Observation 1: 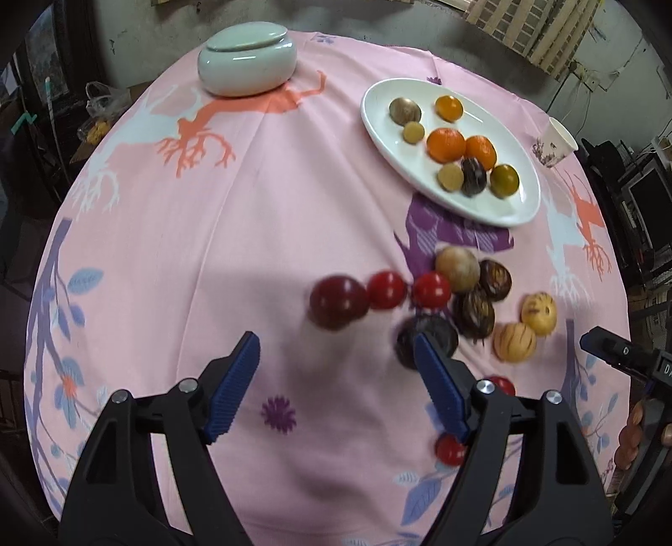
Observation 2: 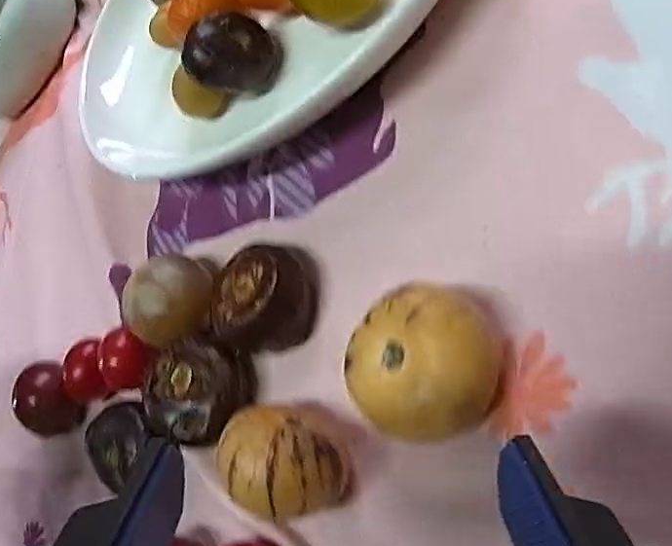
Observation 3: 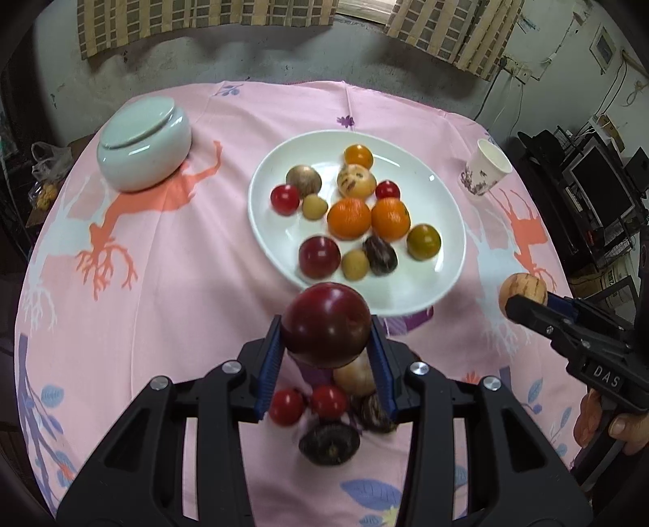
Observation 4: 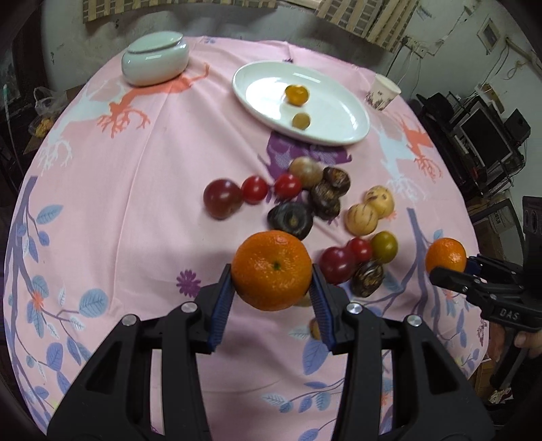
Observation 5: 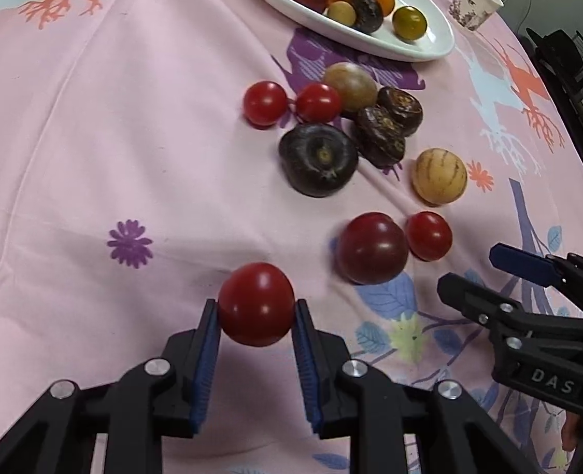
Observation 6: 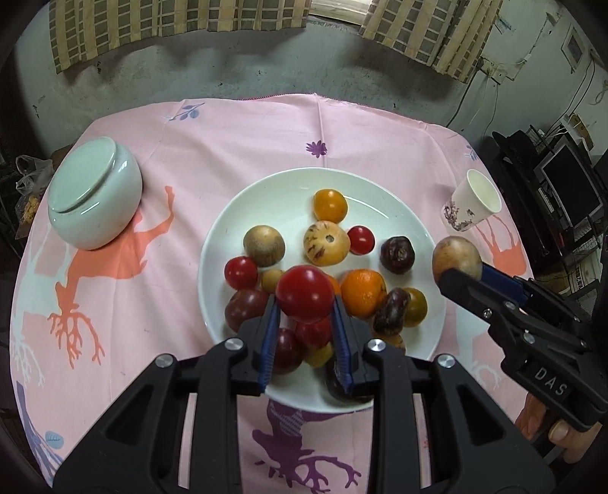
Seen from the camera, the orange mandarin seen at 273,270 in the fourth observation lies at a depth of 10 cm.
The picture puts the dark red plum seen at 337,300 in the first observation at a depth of 16 cm.
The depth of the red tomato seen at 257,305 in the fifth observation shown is 11 cm.
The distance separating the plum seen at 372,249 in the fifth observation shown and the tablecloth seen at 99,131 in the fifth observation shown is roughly 18 cm.
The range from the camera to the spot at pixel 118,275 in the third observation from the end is 16 cm.
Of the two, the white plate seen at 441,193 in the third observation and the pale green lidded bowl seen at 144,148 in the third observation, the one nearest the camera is the pale green lidded bowl.
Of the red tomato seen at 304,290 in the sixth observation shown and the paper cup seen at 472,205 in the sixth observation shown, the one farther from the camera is the paper cup.
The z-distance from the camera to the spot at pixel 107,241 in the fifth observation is 15 cm.
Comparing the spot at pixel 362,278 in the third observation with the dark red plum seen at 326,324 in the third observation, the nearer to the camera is the dark red plum seen at 326,324 in the third observation.
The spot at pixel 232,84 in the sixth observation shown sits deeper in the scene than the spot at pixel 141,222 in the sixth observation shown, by 46 cm.
